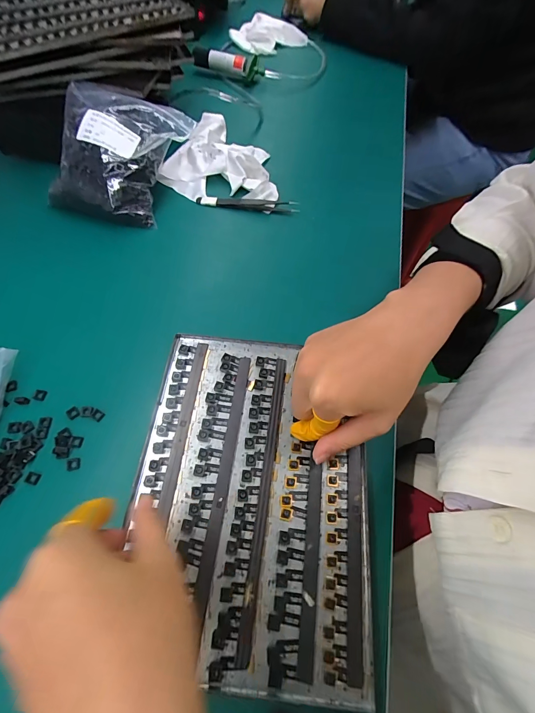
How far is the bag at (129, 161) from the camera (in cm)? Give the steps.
Opposite edges: (66, 92), (195, 126)
Actual size across the line of sight ≈ 15.8 cm
Apparent size = √((195 − 66)² + (126 − 92)²) = 133 px
Focal length ≈ 330 px
Depth = focal length × actual size ÷ apparent size = 330 × 15.8 ÷ 133 = 39.2 cm
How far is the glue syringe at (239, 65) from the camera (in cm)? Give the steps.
Opposite edges: (193, 61), (275, 73)
Actual size across the line of sight ≈ 13.6 cm
Apparent size = √((275 − 193)² + (73 − 61)²) = 83 px
Depth = focal length × actual size ÷ apparent size = 330 × 13.6 ÷ 83 = 54.1 cm
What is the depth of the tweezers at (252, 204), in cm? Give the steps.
Opposite edges: (195, 201), (296, 208)
Actual size across the line of sight ≈ 12.5 cm
Apparent size = √((296 − 195)² + (208 − 201)²) = 101 px
Depth = focal length × actual size ÷ apparent size = 330 × 12.5 ÷ 101 = 40.8 cm
